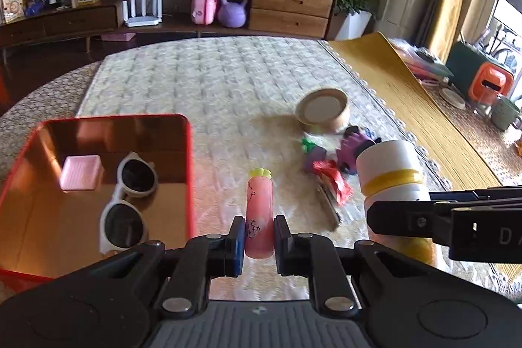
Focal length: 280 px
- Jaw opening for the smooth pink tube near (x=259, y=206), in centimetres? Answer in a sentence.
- I'd estimate 1.5 cm.
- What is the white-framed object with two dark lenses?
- It is a pair of sunglasses.
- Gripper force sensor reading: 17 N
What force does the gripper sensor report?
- The gripper sensor reports a force of 17 N.
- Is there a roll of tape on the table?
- Yes, there is.
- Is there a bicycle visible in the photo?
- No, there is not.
